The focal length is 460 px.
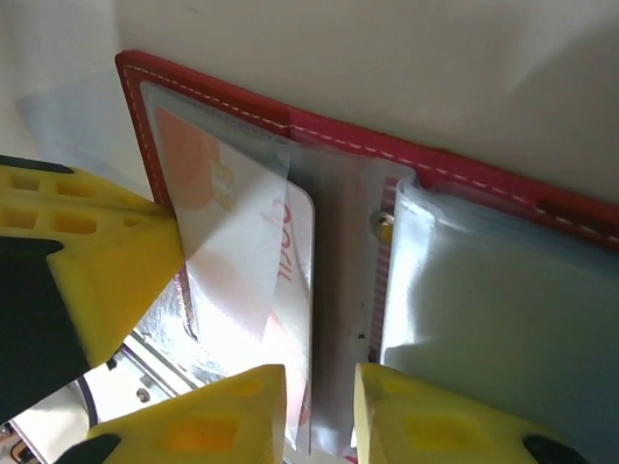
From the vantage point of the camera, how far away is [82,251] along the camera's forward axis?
0.102m

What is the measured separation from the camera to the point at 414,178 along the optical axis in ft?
0.224

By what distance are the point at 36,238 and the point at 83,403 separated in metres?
0.544

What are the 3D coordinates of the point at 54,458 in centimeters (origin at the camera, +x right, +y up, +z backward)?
(-28.9, -25.7, -52.2)

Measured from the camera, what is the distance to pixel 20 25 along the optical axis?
14.4 centimetres

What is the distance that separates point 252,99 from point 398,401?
60 mm

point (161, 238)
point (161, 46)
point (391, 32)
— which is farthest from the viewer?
point (161, 238)

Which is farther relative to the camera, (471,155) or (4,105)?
(4,105)

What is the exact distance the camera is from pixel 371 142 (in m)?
0.072

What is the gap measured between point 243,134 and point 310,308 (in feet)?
0.125

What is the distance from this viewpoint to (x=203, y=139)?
9.7cm

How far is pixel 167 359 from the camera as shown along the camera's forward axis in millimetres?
229

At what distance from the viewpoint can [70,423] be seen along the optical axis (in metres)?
0.546

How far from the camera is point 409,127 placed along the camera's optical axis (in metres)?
0.069

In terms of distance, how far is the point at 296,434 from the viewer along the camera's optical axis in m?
0.125

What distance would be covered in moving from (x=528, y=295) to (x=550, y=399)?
0.018m

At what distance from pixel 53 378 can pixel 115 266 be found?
0.032m

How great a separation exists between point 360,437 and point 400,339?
0.066 ft

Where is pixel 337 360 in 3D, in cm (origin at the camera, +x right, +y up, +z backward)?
(0.6, -2.9, -10.4)

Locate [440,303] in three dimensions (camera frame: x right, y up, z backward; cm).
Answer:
(2.0, -1.1, -7.1)

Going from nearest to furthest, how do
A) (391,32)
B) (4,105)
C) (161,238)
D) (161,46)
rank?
(391,32)
(161,46)
(161,238)
(4,105)

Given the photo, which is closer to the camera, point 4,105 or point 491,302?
point 491,302

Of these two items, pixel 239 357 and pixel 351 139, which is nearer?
pixel 351 139
